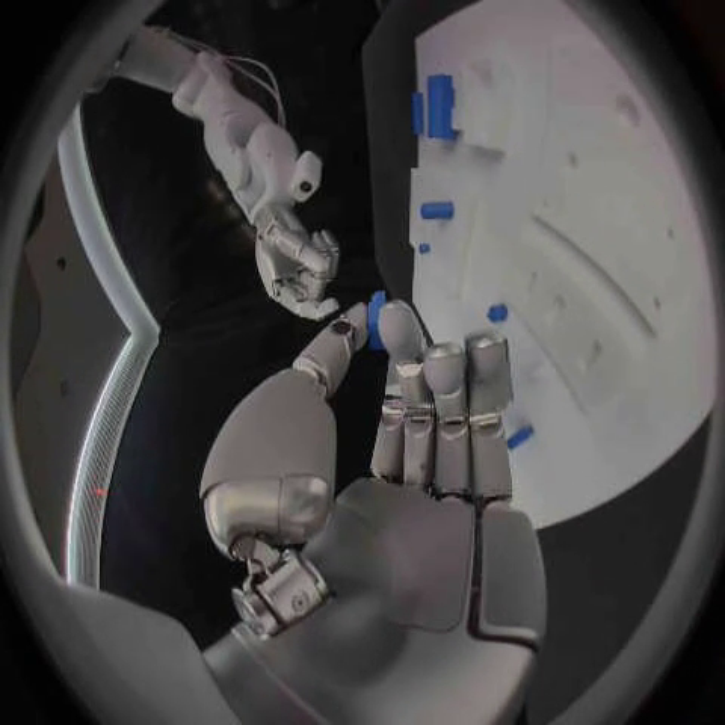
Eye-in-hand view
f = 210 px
Based on this photo, what's the distance between point (x=438, y=191) and point (x=524, y=385)? I need it in millimeters. Use a full sentence. Taking depth into account, point (x=438, y=191) and point (x=524, y=385) are 208 millimetres apart.
Based on this photo, what's the distance between point (x=434, y=147) and point (x=423, y=284)? I need it in millimeters. Use a full sentence. Taking depth into account, point (x=434, y=147) and point (x=423, y=284) are 196 millimetres apart.
Based on this photo, what's the distance between point (x=206, y=310) and point (x=472, y=284)? I need it in millimeters. Use a full sentence. Taking depth into account, point (x=206, y=310) and point (x=472, y=284) are 1599 millimetres apart.
Depth of point (x=434, y=147) from the viewer? I need it in millimeters. Use a full sentence. Point (x=434, y=147) lies at roughly 207 millimetres from the camera.
